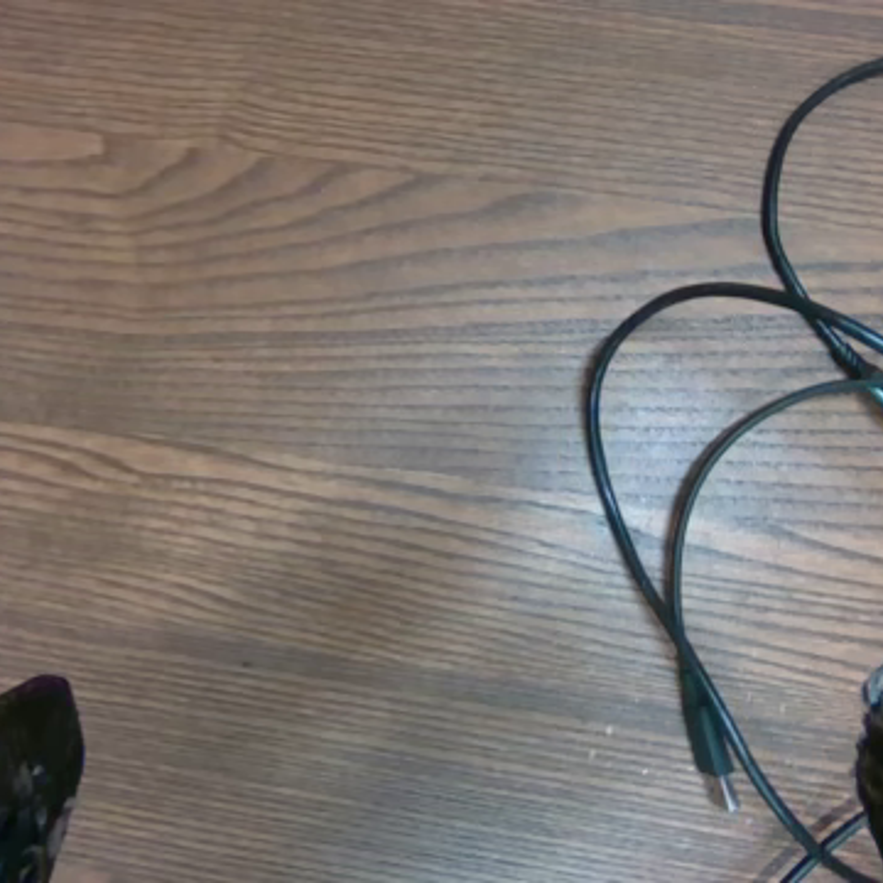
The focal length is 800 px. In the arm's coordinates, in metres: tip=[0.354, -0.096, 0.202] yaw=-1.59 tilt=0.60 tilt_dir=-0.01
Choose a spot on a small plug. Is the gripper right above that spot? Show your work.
Small plug: pixel (710, 751)
Going straight down, the gripper lands at: (477, 611)
Gap right in the image: about 0.086 m
Gap up in the image: about -0.049 m
Image right, in the arm's axes = (cos(yaw), sin(yaw)) = (cos(-1.59), sin(-1.59)) = (-0.019, -1.000)
Image up, in the arm's axes = (-sin(yaw), cos(yaw)) = (1.000, -0.019)
Move = gap right * image right + gap up * image up = 0.086 * (-0.019, -1.000) + (-0.049) * (1.000, -0.019) = (-0.051, -0.085) m
Goal = tip + move = (0.354, -0.096) + (-0.051, -0.085) = (0.303, -0.181) m
Distance to move = sqrt((-0.051)^2 + (-0.085)^2) = 0.099 m
Lined up (within 0.02 m)? 0.099 >= 0.02, so no
